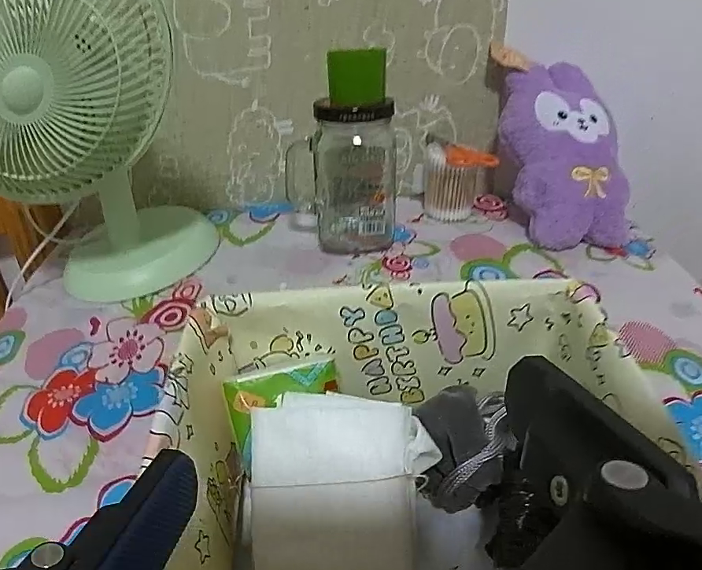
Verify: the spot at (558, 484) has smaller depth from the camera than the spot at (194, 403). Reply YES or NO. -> YES
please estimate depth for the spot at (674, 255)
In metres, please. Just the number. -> 0.655
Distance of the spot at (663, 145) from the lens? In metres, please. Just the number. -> 0.555
